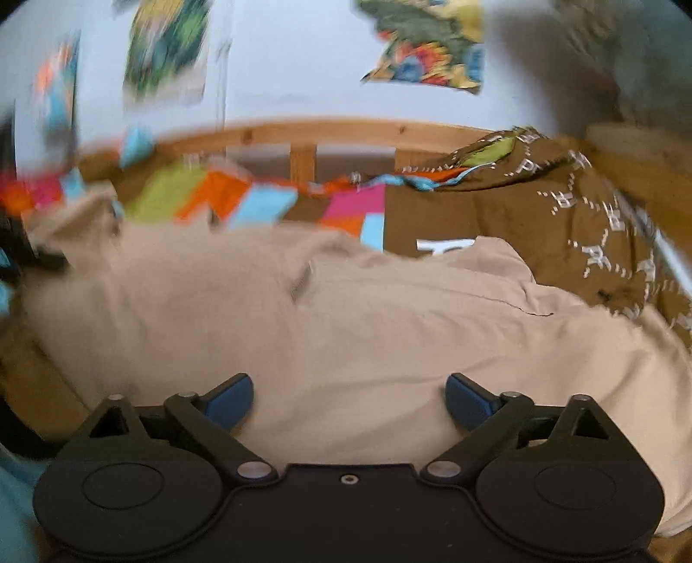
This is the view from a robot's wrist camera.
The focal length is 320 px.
Q: Which of the spot at (138, 147) and the spot at (215, 92) is at the greater distance from the camera? Tell me briefly.
A: Probably the spot at (215, 92).
Q: Give an estimate of the distance between the spot at (215, 92) and the spot at (138, 147). Use centimetres. Tell me briefly.
A: 24.1 centimetres or so.
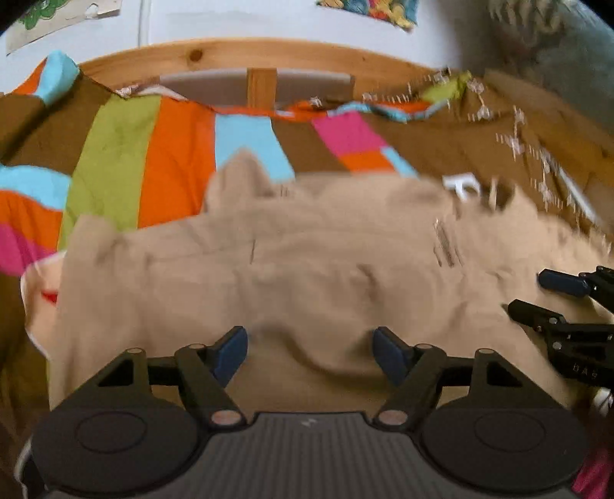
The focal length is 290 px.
Q: Which of the spot at (395, 86) and the spot at (136, 63) is at the greater distance from the camera? Tell me briefly.
A: Probably the spot at (395, 86).
Q: Give an estimate of the distance between the spot at (136, 63) and the spot at (141, 107). Use centimetres. Tell me briefly.
A: 11.4 centimetres or so.
